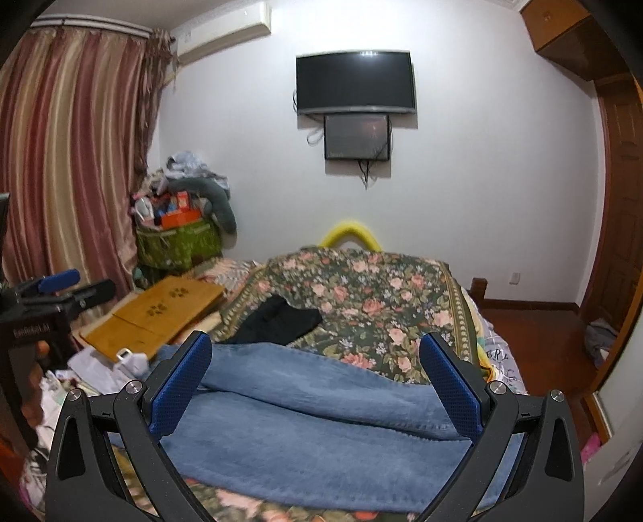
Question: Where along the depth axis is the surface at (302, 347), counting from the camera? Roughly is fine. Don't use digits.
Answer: Forty-nine centimetres.

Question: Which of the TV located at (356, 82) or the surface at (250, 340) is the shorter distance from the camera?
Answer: The surface at (250, 340).

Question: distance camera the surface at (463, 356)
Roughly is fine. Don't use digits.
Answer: Forty-seven centimetres.

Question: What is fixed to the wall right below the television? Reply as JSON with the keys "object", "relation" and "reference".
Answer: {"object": "dark rectangular panel or box", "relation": "below", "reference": "television"}

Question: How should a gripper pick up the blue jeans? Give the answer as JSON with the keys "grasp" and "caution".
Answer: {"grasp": "pinch a fold of the denim and lift slowly", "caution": "the fabric is limp and will droop, so avoid dragging it over nearby items or catching the cloth underneath"}

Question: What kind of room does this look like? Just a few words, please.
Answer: A cluttered bedroom

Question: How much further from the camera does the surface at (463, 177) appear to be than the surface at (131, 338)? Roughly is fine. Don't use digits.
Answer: Sixty-nine centimetres.

